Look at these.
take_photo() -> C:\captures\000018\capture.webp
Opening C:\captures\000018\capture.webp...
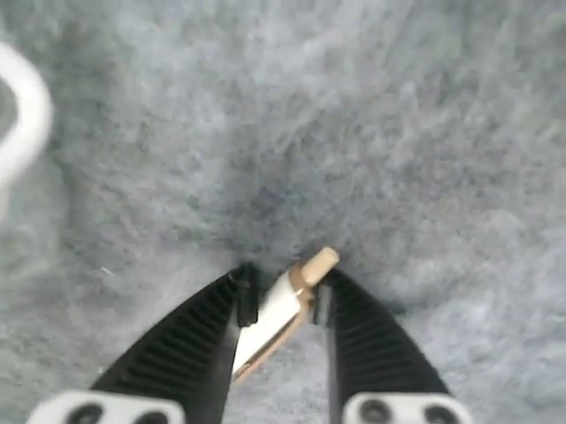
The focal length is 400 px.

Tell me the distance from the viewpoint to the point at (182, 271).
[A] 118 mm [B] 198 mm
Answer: [A]
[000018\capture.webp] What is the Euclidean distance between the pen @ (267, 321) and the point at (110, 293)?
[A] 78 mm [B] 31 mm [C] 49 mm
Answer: [C]
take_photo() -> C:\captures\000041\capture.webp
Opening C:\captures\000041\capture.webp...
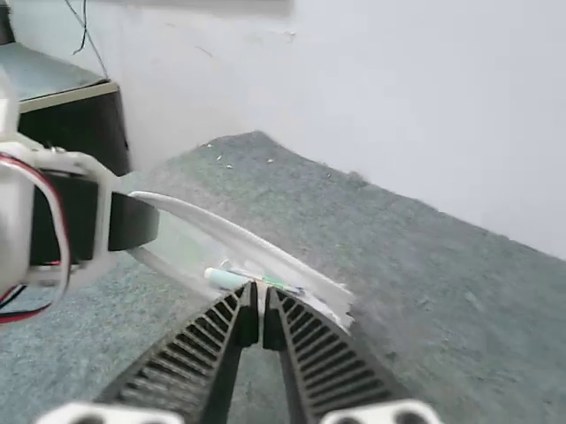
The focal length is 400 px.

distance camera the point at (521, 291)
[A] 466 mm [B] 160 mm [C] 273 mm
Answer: [A]
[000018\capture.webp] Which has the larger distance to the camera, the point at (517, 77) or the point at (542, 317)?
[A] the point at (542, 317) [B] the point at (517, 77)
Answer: [A]
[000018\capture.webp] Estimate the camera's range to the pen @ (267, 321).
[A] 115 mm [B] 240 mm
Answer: [A]
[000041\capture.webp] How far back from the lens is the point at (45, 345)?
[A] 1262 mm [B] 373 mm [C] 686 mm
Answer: [B]
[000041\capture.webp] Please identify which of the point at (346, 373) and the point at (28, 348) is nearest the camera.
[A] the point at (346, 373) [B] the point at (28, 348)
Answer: [A]
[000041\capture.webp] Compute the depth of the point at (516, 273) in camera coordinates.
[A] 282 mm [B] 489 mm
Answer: [B]
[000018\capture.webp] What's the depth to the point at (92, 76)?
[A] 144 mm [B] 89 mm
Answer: [B]
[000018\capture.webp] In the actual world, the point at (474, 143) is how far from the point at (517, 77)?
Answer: 17 mm
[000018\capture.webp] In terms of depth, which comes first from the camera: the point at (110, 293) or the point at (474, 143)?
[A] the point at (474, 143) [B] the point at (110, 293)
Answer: [A]
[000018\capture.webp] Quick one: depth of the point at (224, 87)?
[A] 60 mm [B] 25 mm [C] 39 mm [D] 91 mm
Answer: [D]
